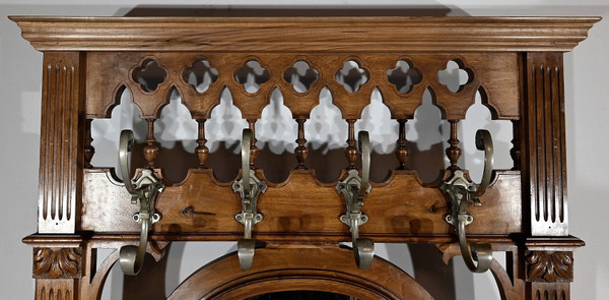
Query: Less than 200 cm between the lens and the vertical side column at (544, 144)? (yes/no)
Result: yes
